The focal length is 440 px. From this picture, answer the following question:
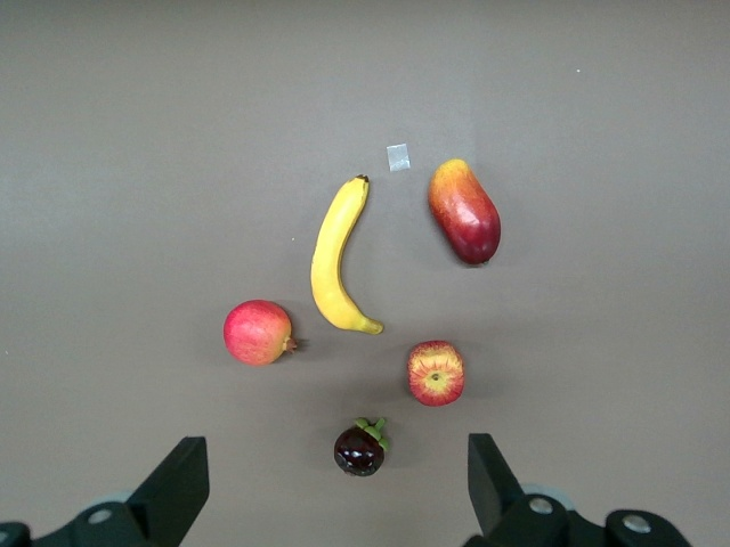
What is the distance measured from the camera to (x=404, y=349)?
0.552m

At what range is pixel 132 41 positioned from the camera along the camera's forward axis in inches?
21.23

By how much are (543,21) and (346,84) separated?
0.237 metres

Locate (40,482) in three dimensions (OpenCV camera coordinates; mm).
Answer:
(-456, 284, 609)

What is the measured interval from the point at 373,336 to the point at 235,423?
0.217 meters

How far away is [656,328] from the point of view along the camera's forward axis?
525mm

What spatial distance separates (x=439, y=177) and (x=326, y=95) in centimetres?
17.2

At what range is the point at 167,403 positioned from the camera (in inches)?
22.96

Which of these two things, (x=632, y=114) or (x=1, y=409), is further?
(x=1, y=409)

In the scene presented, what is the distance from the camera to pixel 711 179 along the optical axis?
50.5 centimetres

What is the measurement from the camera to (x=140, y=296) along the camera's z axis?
1.873 feet

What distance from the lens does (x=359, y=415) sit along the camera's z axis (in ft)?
1.850

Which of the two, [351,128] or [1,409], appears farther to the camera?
[1,409]

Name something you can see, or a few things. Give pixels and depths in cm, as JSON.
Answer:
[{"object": "apple", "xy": [437, 372], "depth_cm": 49.0}]

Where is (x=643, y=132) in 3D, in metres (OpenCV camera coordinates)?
(0.318, -0.168, 0.506)

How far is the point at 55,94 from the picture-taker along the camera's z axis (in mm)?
553

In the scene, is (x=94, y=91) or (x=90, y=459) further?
(x=90, y=459)

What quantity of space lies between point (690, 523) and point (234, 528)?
58.4cm
